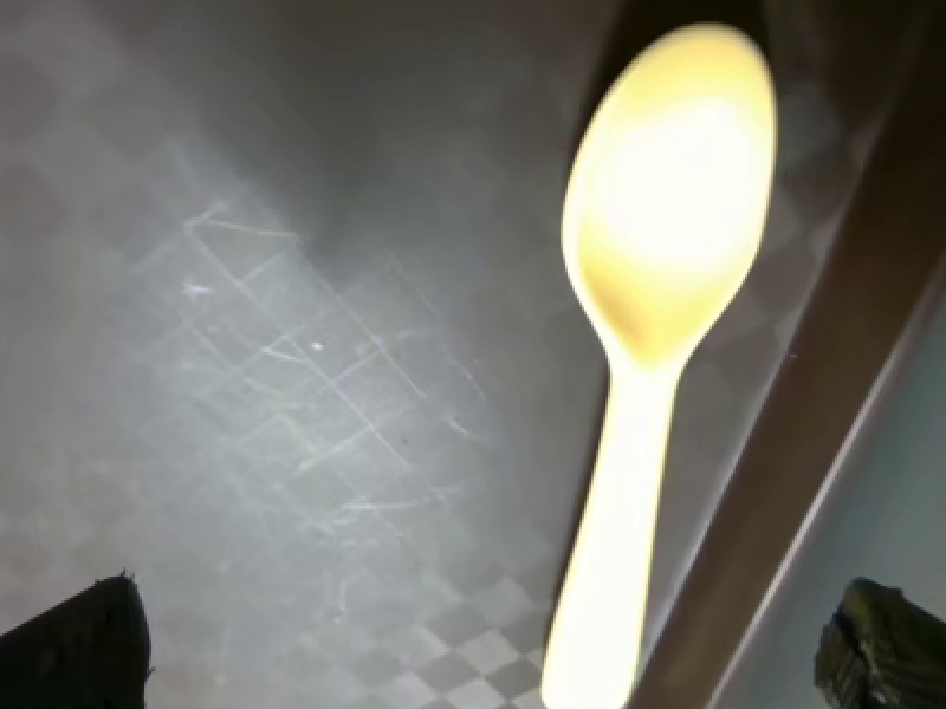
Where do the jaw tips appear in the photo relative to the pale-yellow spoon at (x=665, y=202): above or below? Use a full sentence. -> In the photo, the jaw tips are below the pale-yellow spoon at (x=665, y=202).
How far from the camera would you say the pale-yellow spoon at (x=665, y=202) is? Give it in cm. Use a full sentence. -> The distance between the lens and the pale-yellow spoon at (x=665, y=202) is 12.0 cm.
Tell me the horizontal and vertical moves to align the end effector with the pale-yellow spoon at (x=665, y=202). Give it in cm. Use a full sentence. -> The gripper is lined up with the pale-yellow spoon at (x=665, y=202) once it moves 2.9 cm right and 4.4 cm up.
